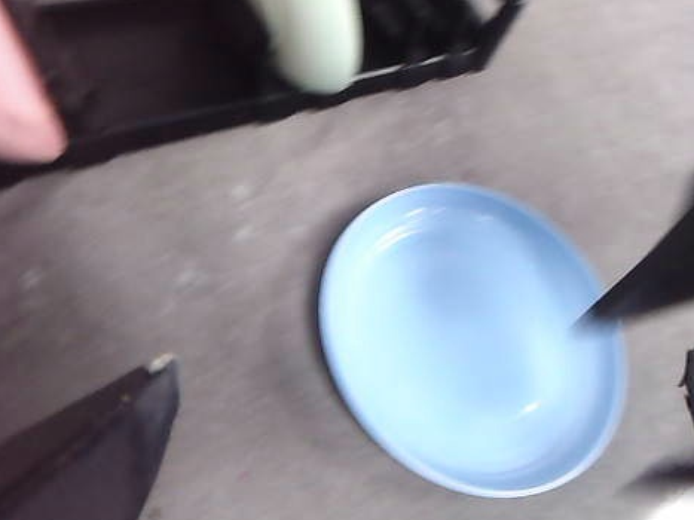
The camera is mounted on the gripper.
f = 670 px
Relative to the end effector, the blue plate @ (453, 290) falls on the right.
